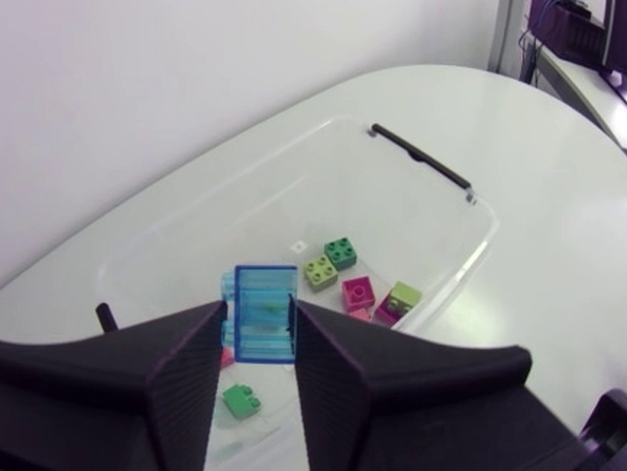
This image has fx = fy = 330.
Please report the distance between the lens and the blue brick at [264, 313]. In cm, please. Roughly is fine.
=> 11 cm.
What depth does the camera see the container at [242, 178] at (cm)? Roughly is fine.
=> 27 cm.
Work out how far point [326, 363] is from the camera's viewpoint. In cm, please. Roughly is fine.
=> 7 cm.
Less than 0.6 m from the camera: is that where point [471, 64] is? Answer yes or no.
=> No.
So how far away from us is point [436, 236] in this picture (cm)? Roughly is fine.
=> 32 cm.
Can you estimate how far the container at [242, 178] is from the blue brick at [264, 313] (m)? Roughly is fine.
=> 0.18 m.
